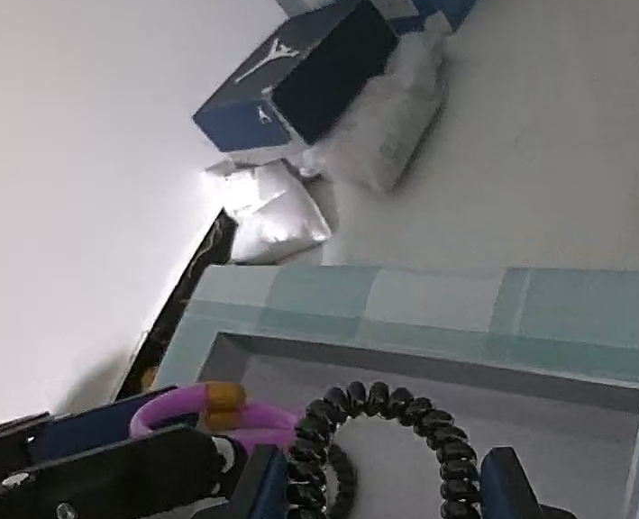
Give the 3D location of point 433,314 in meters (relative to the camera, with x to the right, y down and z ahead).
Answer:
(0.054, 0.026, 0.259)

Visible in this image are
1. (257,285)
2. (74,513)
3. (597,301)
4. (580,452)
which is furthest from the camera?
(257,285)

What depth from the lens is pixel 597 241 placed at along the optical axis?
713 millimetres

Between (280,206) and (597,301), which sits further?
(280,206)

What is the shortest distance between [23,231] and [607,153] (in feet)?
3.245

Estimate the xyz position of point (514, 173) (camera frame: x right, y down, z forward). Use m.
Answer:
(0.316, -0.146, 0.867)

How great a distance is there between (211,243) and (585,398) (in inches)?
40.81

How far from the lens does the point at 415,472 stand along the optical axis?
0.218 meters

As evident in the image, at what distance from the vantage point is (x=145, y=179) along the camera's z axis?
3.436ft

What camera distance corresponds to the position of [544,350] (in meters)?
0.215

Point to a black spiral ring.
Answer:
(384, 494)

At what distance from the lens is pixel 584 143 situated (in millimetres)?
821

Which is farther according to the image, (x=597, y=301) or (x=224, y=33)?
(x=224, y=33)

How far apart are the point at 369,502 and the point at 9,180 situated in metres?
0.892

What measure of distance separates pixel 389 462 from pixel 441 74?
103.3 centimetres

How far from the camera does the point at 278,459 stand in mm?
109

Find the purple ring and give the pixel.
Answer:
[181, 408]

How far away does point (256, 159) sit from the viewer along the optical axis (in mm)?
1077

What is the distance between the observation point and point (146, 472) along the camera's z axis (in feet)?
0.388
